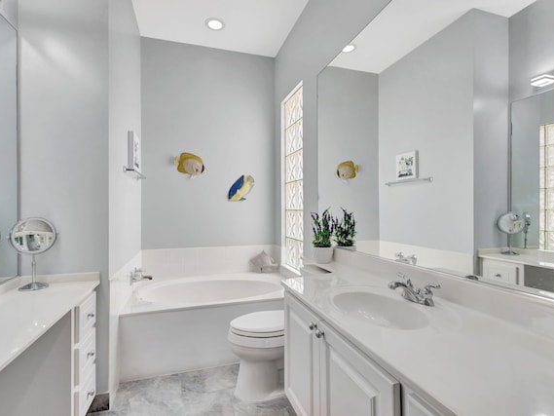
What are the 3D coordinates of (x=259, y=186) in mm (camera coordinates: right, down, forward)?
(-196, -236, 3270)

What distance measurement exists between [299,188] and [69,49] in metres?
1.91

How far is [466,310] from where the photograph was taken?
106 centimetres

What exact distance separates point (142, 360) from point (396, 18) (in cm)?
259

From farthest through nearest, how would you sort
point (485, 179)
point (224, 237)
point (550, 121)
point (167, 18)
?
point (224, 237) → point (167, 18) → point (485, 179) → point (550, 121)

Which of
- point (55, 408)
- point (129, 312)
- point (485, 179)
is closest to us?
point (485, 179)

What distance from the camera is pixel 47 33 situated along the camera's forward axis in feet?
5.69

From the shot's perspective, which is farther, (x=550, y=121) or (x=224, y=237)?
(x=224, y=237)

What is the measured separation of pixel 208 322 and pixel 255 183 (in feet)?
5.09

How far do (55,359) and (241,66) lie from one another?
2.96m

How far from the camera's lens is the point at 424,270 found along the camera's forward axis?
1.29 metres

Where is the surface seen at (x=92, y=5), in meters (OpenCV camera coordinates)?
(-1.11, -1.22, 1.76)

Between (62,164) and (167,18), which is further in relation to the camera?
(167,18)

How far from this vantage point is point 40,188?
1718 millimetres

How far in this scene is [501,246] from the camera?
1.00 metres

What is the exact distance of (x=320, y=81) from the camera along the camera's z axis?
213 cm

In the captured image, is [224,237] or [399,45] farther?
[224,237]

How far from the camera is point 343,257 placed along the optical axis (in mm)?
1908

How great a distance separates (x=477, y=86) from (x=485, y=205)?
42cm

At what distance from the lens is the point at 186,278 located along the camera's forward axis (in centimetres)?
294

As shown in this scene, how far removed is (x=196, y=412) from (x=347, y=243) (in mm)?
1349

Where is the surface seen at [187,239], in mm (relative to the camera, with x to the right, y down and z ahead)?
(-929, 323, 3053)

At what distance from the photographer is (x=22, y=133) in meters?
1.69
